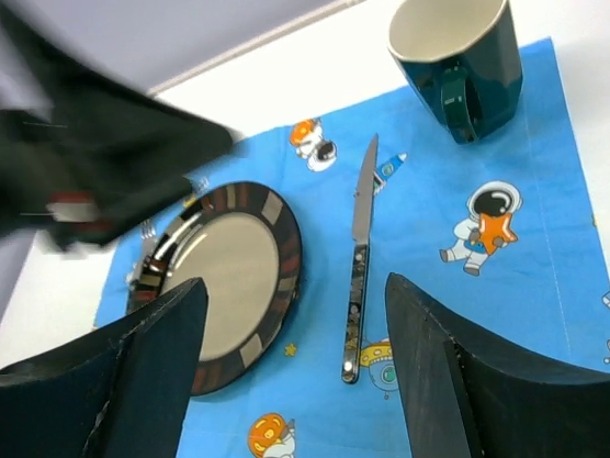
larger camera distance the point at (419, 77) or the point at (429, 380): the point at (419, 77)
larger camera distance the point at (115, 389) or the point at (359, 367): the point at (359, 367)
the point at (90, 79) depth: 19 centimetres
